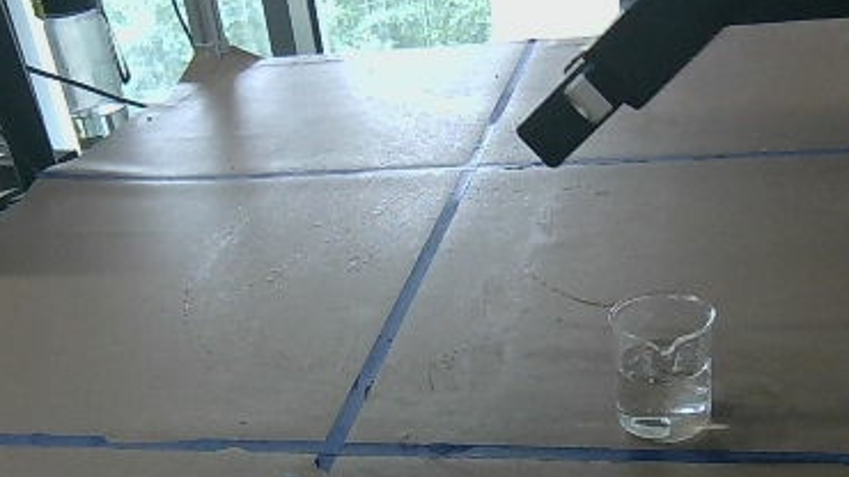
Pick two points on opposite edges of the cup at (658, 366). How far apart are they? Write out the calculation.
Real span ≈ 4.4 cm
Opposite edges: (616, 366), (710, 366)
Span in pixels = 710 − 616 = 94 px
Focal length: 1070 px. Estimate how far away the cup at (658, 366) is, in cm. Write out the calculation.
Depth = focal length × real span / span in pixels = 1070 × 4.4 / 94 = 50.1 cm
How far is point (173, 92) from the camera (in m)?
1.203
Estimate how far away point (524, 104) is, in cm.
99.6
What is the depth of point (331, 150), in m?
0.954
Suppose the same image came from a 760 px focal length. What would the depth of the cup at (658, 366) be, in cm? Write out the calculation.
Depth = focal length × real span / span in pixels = 760 × 4.4 / 94 = 35.6 cm
